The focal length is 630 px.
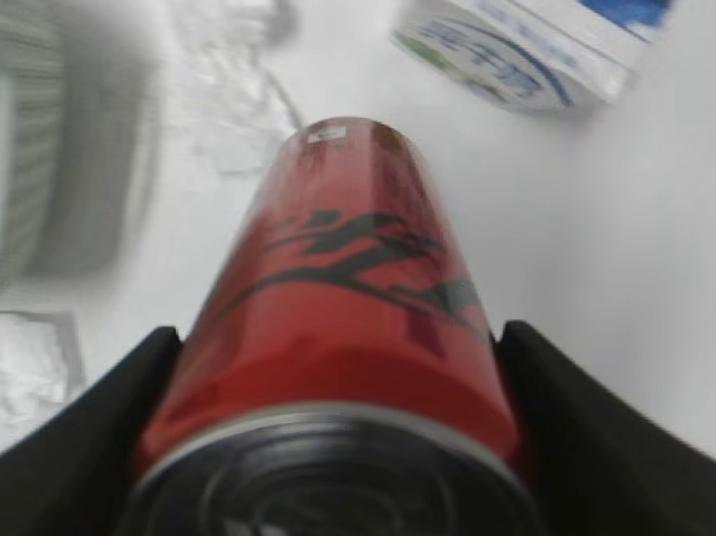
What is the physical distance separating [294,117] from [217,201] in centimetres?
5.2

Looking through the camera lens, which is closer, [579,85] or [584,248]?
[579,85]

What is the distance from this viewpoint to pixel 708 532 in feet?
0.20

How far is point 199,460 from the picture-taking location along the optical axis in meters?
0.08

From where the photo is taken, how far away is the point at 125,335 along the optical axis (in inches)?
11.75

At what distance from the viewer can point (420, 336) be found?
0.09 m

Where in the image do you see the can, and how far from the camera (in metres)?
[347, 322], 0.085 metres

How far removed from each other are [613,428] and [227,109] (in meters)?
0.20

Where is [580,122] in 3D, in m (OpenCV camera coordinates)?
(0.097, -0.064, 0.276)

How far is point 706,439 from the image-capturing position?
0.32 m

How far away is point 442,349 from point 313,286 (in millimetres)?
21

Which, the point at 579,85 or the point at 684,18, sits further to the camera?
the point at 684,18

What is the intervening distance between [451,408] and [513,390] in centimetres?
2.9

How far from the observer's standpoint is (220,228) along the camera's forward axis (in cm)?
28.6

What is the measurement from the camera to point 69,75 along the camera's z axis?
0.26m

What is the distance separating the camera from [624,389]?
31.2 centimetres

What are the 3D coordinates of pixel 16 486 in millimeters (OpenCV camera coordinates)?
(-39, 25, 72)

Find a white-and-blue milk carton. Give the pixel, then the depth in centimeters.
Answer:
(534, 31), 17.3 centimeters

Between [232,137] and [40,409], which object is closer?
[232,137]
